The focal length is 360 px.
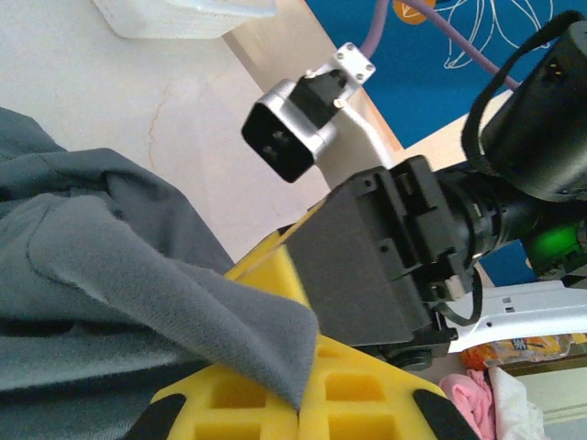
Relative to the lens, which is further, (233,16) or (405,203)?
(233,16)

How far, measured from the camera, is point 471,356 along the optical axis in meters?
0.725

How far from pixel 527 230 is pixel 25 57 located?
42.8 centimetres

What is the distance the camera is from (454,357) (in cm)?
72.5

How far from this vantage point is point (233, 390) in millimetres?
71

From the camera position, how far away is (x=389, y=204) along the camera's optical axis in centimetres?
13.9

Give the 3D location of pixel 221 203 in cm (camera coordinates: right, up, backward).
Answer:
(-8.7, 2.0, -43.5)

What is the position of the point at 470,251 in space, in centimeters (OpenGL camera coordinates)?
(8.5, -1.6, -17.4)

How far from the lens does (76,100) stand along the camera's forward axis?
0.348 metres

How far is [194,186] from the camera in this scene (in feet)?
1.362

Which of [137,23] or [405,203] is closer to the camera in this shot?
[405,203]

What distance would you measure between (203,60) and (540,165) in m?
0.487

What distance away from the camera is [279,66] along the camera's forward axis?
64.8cm

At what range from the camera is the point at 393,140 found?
639mm

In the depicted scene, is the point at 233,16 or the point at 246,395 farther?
the point at 233,16

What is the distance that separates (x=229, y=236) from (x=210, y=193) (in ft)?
0.182

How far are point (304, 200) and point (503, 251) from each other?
396mm

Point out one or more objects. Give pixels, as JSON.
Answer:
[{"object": "grey cloth", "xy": [110, 247]}]
